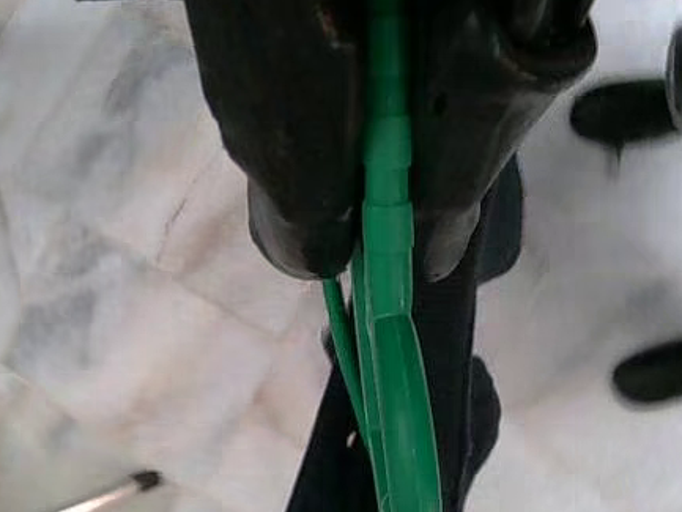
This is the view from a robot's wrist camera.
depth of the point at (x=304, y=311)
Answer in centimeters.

Depth: 79.1cm.

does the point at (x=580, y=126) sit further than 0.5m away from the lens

yes

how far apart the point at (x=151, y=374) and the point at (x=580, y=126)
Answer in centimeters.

Around 61.8cm, point to point.

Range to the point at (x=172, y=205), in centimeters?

Looks like 81.2cm.

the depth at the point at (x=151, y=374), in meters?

Maybe 0.847m.

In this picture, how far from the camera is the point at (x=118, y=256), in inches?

It's roughly 33.0in from the lens.

